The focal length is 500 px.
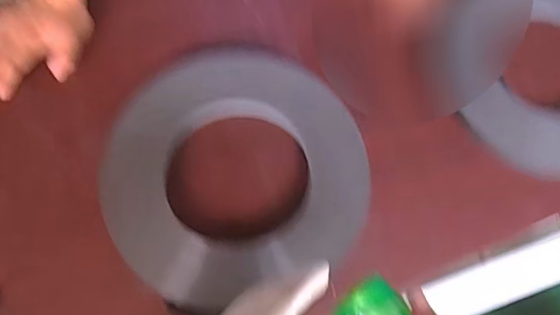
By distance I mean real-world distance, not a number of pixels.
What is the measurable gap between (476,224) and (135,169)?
47.3 centimetres

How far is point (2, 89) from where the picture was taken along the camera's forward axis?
0.69 meters

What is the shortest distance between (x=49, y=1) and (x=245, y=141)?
0.33m

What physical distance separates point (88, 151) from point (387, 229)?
1.358 ft

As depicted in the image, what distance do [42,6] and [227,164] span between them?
13.33 inches

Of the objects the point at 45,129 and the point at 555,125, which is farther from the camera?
the point at 555,125

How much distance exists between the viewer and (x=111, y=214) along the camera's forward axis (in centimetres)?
63.2

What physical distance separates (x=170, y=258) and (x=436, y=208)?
0.37 metres

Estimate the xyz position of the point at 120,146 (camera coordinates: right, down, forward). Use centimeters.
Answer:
(-20.4, -1.4, 64.6)

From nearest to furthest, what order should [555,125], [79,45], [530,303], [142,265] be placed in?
[142,265] → [79,45] → [555,125] → [530,303]

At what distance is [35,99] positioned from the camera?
2.271 ft

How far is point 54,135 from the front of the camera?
67.7 cm

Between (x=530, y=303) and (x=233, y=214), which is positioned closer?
(x=233, y=214)

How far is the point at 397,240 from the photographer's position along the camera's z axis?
692mm

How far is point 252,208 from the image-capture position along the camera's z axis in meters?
0.65

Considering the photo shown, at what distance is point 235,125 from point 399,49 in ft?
0.88

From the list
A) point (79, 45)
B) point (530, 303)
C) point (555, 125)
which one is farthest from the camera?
point (530, 303)

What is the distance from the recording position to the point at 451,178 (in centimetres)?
70.3

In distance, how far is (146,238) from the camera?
0.65 m

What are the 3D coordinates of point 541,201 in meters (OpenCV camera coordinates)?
(0.369, 0.062, 0.708)

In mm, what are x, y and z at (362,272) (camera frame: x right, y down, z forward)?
(110, 152, 668)

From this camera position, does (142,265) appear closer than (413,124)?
Yes

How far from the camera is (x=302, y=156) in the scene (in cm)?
68.6
